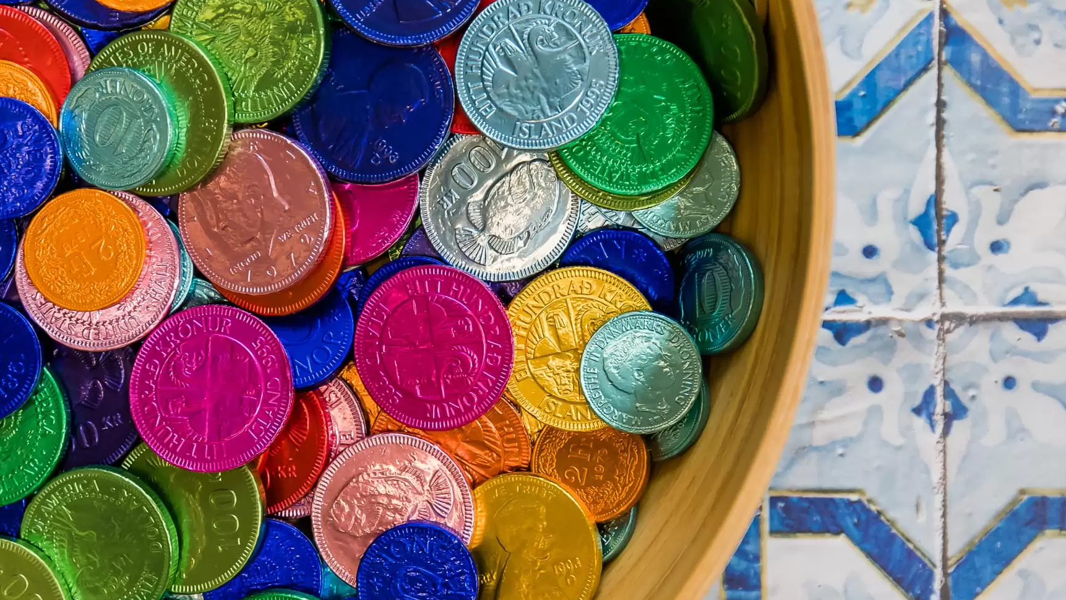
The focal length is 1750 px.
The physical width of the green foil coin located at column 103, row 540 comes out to 3.6 cm.
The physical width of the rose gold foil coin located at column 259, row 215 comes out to 3.6 cm.
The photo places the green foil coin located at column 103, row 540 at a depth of 39.6 cm.
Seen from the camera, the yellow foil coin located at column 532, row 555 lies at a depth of 39.1 cm.
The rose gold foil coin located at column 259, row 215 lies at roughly 39.2 cm from the camera.
